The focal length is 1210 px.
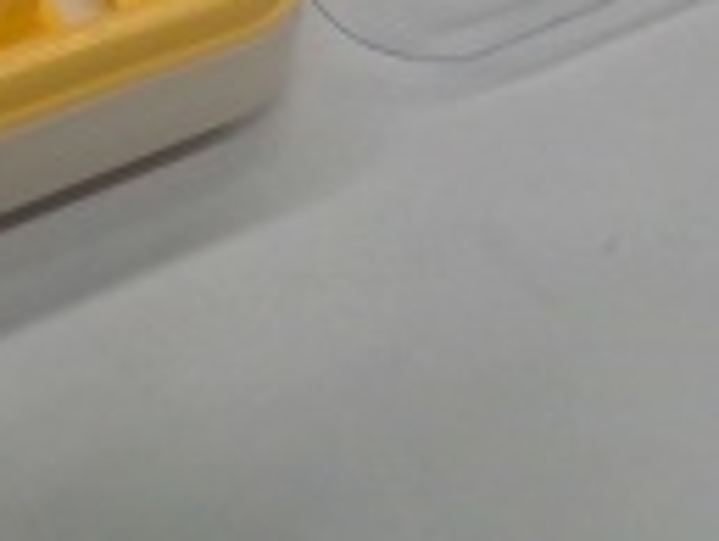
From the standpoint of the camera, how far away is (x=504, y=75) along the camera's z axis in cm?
22.5

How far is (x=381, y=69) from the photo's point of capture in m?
0.221

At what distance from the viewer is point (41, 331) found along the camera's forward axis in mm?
179

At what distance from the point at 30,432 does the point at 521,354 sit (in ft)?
0.247

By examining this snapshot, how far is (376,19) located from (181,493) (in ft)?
0.332

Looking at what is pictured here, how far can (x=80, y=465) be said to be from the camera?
0.555 feet

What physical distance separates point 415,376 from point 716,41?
0.099 meters

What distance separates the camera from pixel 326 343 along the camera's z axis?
0.187 meters

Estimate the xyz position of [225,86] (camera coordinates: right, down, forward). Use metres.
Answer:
(-0.021, -0.029, 0.187)

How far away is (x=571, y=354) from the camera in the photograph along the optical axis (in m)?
0.194

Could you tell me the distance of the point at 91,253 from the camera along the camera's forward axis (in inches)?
7.43

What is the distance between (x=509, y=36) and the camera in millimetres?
231

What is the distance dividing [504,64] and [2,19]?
3.74 inches

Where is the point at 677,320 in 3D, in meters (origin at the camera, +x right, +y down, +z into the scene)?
(0.050, 0.008, 0.201)

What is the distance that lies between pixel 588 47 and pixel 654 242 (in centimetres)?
4.4

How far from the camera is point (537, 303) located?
0.198 m

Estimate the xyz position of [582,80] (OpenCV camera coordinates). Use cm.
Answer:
(4.0, -3.5, 22.7)
